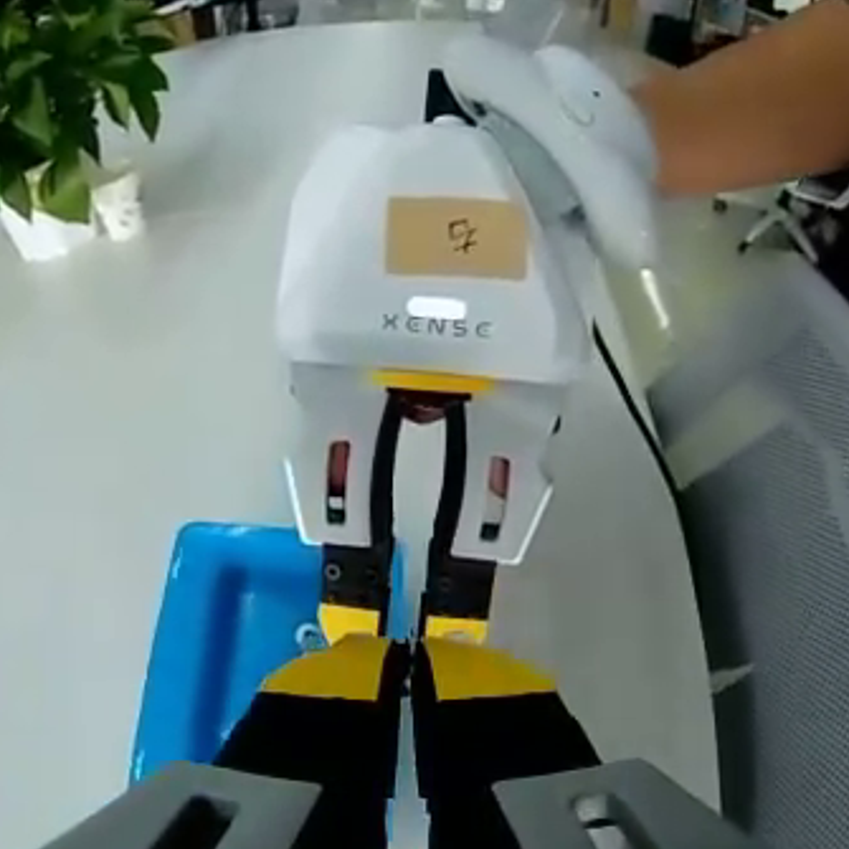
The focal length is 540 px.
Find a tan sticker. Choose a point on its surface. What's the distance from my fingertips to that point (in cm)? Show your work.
Where the fingertips would meet: pixel (419, 650), depth ~ 11.6 cm
Tan sticker: pixel (439, 236), depth ~ 9.2 cm
Forward = object depth - fingertip depth = 9.2 - 11.6 = -2.4 cm
Right of the fingertips ~ 0.3 cm
Down from the fingertips ~ -8.7 cm
Distance = sqrt(forward**2 + right**2 + down**2) = sqrt((-2.4)**2 + 0.3**2 + (-8.7)**2) = 9.0 cm
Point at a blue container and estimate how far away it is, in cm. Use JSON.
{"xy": [236, 617], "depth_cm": 28.3}
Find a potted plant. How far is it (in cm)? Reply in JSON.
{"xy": [69, 51], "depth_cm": 36.2}
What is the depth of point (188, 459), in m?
0.36
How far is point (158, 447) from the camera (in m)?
0.36
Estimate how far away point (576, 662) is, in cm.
26.6
